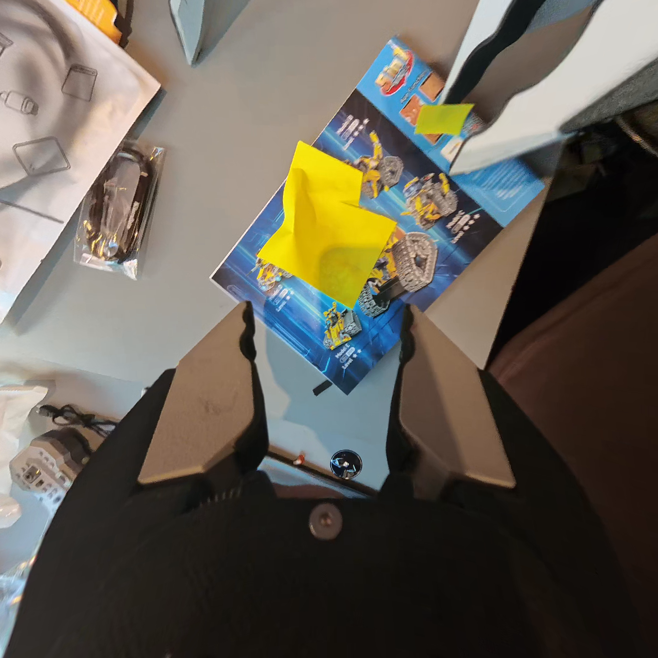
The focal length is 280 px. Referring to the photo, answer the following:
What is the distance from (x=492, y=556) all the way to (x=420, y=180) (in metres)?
0.185

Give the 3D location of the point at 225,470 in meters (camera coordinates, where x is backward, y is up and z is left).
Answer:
(-0.065, -0.034, 0.025)

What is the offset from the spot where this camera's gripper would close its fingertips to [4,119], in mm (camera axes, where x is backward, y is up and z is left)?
(-14, 111, 195)

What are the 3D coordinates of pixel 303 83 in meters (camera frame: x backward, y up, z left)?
(-0.173, 0.154, 0.016)

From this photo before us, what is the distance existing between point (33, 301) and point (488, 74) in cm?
34.6

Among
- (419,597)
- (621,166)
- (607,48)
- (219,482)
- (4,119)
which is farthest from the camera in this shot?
(621,166)

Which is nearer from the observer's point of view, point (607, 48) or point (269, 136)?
point (607, 48)

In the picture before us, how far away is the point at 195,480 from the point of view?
0.060 meters

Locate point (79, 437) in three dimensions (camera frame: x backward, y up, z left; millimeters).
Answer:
(-312, -122, 282)

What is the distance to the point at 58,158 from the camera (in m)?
0.176

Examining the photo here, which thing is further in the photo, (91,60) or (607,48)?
(91,60)

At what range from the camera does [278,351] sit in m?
0.202

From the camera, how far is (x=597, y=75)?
0.298 ft

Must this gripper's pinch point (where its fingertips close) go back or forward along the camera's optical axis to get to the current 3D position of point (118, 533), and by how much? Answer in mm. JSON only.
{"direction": "back", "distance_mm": 101}

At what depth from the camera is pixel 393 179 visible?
0.174 meters

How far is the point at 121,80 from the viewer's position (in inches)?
6.75

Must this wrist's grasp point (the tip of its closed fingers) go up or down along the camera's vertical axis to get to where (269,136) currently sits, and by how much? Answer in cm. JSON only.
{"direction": "up", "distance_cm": 11.0}

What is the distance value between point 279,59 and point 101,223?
0.518ft

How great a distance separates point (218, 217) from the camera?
0.190 m

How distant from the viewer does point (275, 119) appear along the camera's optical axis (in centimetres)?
17.8

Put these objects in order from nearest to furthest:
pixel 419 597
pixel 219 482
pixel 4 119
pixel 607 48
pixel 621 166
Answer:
pixel 419 597
pixel 219 482
pixel 607 48
pixel 4 119
pixel 621 166

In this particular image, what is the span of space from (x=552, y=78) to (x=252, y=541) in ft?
0.554

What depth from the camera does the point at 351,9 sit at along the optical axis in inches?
6.50

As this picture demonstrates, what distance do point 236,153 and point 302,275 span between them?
9.5 cm

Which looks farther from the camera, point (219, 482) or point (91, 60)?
point (91, 60)

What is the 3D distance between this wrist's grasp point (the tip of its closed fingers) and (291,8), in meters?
0.181

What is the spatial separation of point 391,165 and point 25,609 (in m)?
0.214
